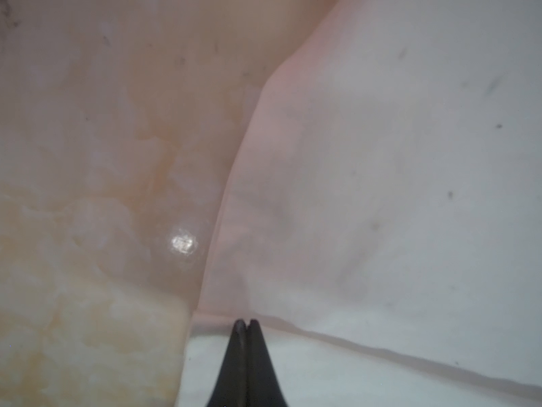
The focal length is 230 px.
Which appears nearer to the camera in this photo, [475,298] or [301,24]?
[301,24]

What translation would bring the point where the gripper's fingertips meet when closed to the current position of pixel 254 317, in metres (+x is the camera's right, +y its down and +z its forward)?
(0.003, -0.001, 0.012)

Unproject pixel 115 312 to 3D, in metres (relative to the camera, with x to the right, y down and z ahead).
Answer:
(-0.076, 0.049, 0.103)

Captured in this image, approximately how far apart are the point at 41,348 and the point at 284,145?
15.6 cm

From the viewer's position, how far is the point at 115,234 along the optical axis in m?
0.093

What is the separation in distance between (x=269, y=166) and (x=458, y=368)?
0.118m

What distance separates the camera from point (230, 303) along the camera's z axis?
10.4 centimetres

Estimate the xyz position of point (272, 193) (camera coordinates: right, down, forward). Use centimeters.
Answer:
(0.0, -0.4, 9.1)

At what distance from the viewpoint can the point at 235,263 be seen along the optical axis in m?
0.099

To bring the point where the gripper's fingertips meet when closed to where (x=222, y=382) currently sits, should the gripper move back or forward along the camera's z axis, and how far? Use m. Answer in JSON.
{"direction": "back", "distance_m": 0.031}

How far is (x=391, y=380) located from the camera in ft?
0.364

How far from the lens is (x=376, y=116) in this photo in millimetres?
84

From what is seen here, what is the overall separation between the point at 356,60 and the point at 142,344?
0.485ft

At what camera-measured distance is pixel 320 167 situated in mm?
88

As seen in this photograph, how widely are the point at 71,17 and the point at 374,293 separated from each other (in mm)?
151

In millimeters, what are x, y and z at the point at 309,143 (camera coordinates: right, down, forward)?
(14, -21, 86)

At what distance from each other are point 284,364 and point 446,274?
0.261ft

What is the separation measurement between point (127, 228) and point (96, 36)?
0.068 meters

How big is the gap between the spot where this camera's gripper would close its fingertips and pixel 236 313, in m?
0.013

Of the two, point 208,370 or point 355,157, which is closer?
point 355,157

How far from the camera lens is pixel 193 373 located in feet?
0.376

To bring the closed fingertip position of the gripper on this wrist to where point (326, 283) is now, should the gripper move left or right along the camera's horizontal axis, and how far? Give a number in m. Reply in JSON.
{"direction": "right", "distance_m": 0.034}

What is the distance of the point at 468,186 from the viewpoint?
9.0 cm

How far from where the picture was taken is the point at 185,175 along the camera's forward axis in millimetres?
89

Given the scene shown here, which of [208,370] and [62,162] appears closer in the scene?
[62,162]
